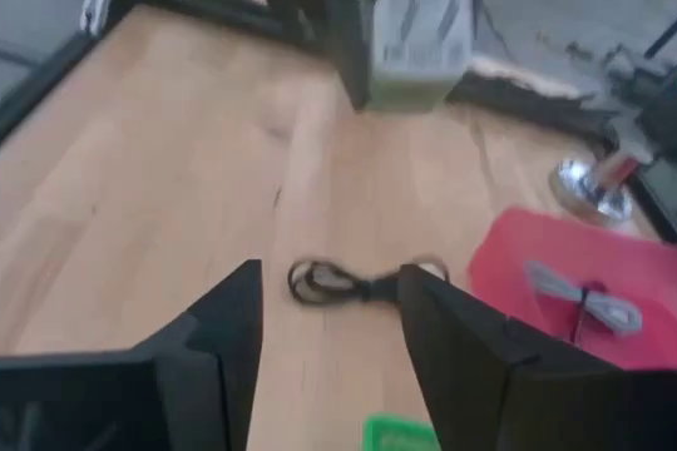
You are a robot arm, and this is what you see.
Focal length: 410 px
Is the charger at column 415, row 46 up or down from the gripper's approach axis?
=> Up.
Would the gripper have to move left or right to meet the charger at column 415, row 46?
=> Right.
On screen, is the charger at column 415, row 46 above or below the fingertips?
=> Above.
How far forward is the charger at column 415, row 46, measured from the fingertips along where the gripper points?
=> 5.7 centimetres.
